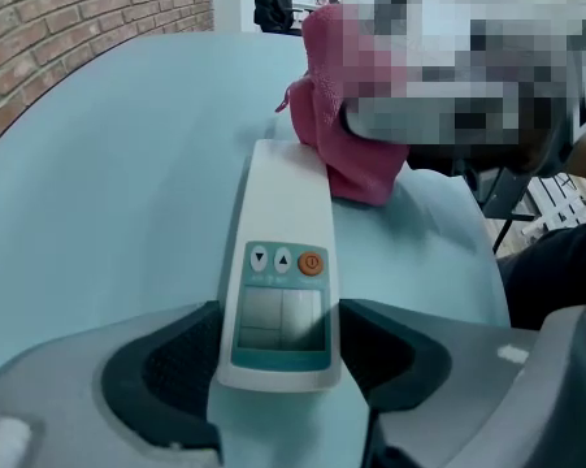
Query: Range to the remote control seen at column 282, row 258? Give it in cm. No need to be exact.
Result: Looks like 11 cm.
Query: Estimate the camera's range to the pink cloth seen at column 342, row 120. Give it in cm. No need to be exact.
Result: I'd estimate 10 cm.
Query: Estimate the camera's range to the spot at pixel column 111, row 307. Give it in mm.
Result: Estimated at 89 mm.
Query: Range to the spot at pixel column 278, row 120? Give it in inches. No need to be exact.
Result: 7 in, roughly.
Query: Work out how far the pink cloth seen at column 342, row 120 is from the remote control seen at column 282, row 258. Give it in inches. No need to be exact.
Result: Roughly 3 in.
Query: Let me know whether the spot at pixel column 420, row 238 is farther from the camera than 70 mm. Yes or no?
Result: Yes.
